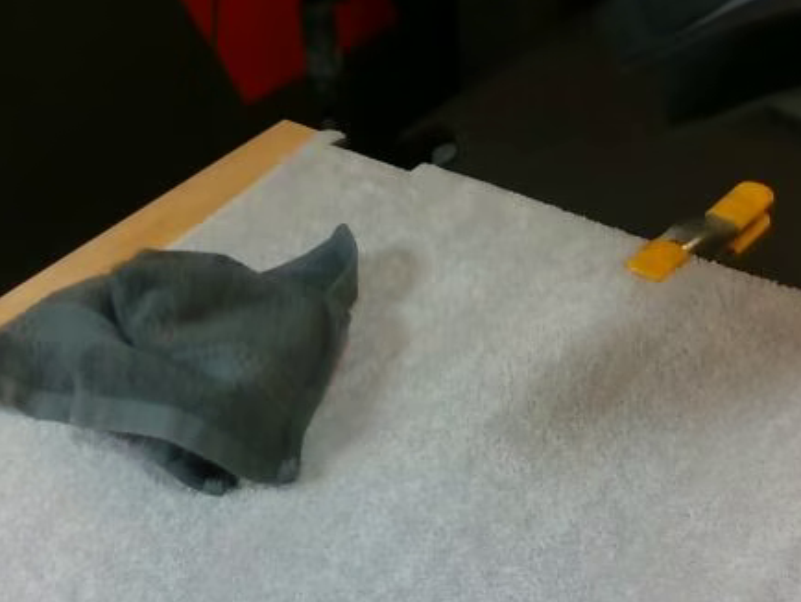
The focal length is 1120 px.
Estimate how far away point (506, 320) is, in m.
0.625
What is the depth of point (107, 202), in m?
0.984
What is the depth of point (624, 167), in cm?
110.8
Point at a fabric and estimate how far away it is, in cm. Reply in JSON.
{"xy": [585, 560], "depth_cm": 50.7}
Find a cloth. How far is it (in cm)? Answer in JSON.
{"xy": [196, 355], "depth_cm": 54.2}
